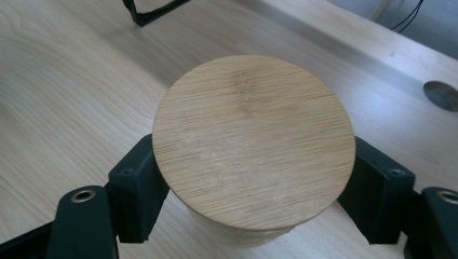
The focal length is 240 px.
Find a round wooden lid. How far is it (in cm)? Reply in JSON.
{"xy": [253, 137], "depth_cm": 7.6}
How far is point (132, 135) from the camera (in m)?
0.225
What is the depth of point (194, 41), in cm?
29.6
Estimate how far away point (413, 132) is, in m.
0.249
